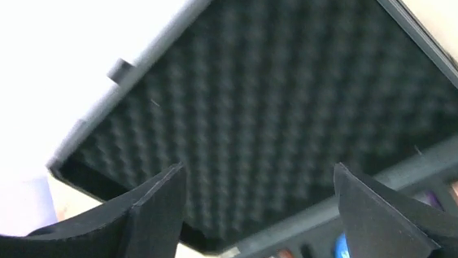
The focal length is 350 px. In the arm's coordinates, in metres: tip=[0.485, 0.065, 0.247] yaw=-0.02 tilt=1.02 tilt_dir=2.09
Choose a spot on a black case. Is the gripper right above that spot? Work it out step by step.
Black case: pixel (294, 78)
Going straight down, the gripper lands at: (400, 139)
Gap right in the picture ≈ -0.052 m
Gap up in the picture ≈ 0.048 m
Picture right, in the arm's axes = (cos(yaw), sin(yaw)) = (cos(-0.02), sin(-0.02)) = (1.000, -0.020)
Picture up, in the arm's axes = (-sin(yaw), cos(yaw)) = (0.020, 1.000)
Move = gap right · picture right + gap up · picture up = -0.052 · (1.000, -0.020) + 0.048 · (0.020, 1.000) = (-0.051, 0.049) m
New position = tip + move = (0.485, 0.065) + (-0.051, 0.049) = (0.434, 0.114) m
Length of the move = √((-0.051)² + 0.049²) = 0.071 m
Lined up (within 0.02 m)? 0.071 ≥ 0.02, so no
